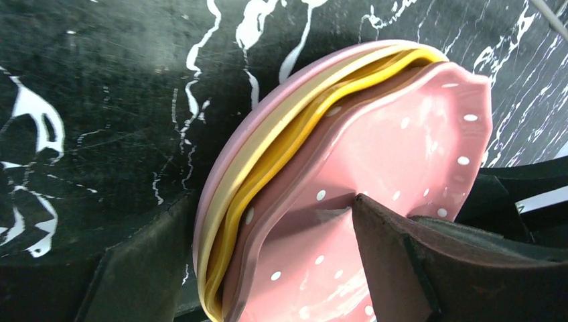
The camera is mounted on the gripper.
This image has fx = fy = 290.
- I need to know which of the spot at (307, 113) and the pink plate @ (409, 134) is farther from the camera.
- The more distant is the pink plate @ (409, 134).
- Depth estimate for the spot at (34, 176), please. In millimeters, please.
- I'd say 110 millimeters.
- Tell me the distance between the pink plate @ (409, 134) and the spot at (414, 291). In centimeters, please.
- Around 9.5 centimeters.
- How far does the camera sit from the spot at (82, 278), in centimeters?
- I'd say 6.1 centimeters.
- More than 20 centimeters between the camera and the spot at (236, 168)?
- nope
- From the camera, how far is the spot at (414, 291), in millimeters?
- It's about 81 millimeters away.
